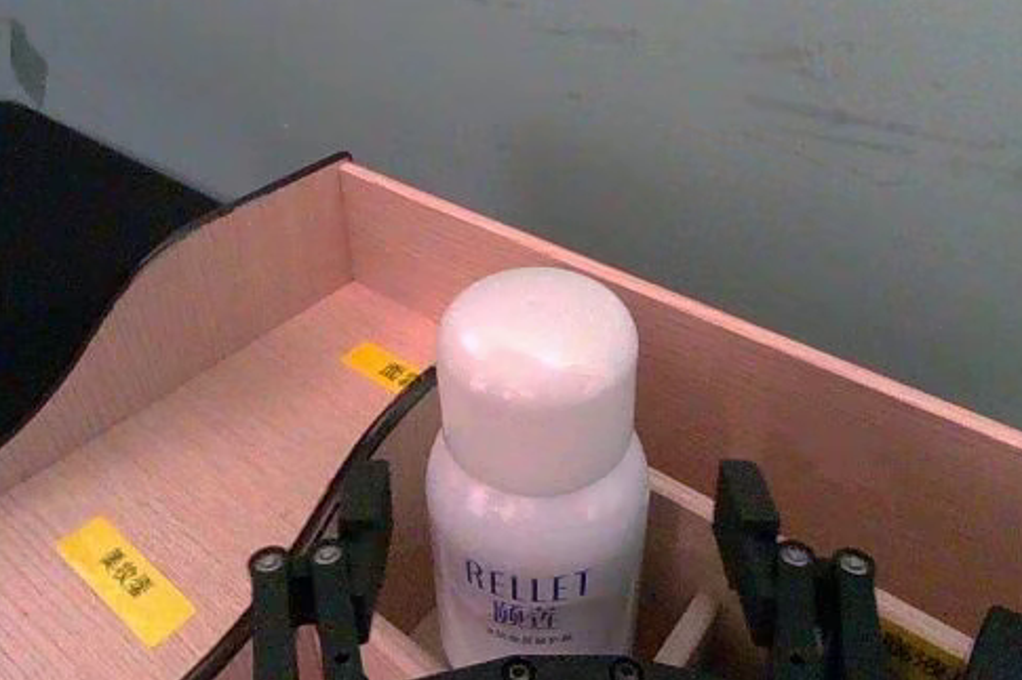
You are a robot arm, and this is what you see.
the lid near (x=536, y=342) width estimate: 3.4 cm.
3D distance between the lid near (x=536, y=342) and the white bottle near (x=536, y=468): 2.3 cm.
